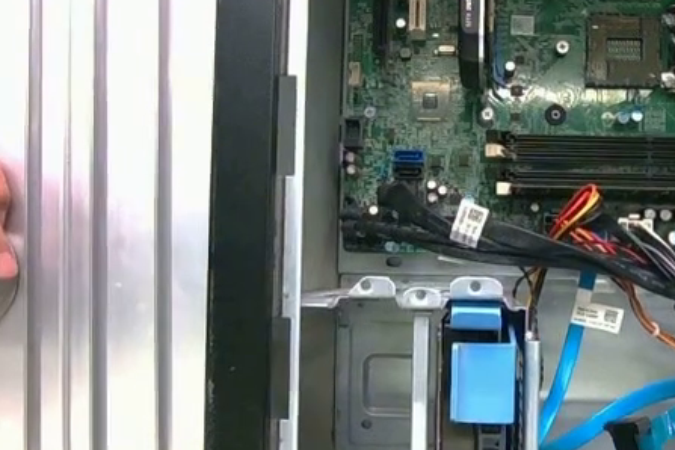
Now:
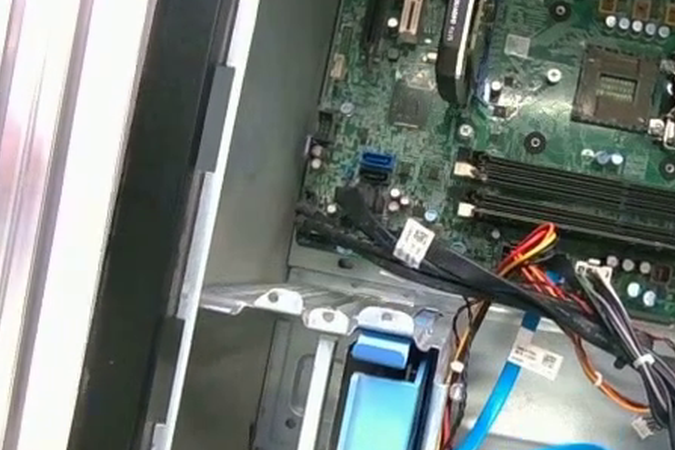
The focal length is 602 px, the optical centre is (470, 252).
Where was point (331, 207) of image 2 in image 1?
[373, 208]
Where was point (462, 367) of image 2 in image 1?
[532, 334]
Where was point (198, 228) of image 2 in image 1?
[288, 231]
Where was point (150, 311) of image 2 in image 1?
[258, 316]
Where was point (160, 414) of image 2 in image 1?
[282, 410]
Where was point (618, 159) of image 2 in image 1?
[638, 116]
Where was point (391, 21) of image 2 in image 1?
[399, 22]
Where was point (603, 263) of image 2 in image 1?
[642, 217]
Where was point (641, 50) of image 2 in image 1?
[640, 9]
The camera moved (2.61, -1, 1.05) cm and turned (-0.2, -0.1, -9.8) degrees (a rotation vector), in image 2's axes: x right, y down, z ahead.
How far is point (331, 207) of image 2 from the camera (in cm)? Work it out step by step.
Match in image 1: (373, 208)
Lens distortion: small
With the camera's turn undone = (373, 208) rotated by (0.2, 0.1, 9.8) degrees = (383, 190)
Shift in x = 383 − 331 = 52 px
Pixels from centre = 383 − 470 = -87 px
Depth = (focal length × move right − pixels from centre × move ahead) ÷ shift = (602 × 2.61 − (-87) × 1.05) ÷ 52 = (1571.22 − (-91.35)) ÷ 52 = 1662.57 ÷ 52 = 32.0 cm
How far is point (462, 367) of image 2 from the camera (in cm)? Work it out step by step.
Match in image 1: (532, 334)
Lens distortion: small
With the camera's turn undone = (532, 334) rotated by (0.2, 0.1, 9.8) degrees = (518, 341)
Shift in x = 518 − 462 = 56 px
Pixels from centre = 518 − 470 = 48 px
Depth = (focal length × move right − pixels from centre × move ahead) ÷ shift = (602 × 2.61 − 48 × 1.05) ÷ 56 = (1571.22 − 50.4) ÷ 56 = 1520.82 ÷ 56 = 27.2 cm
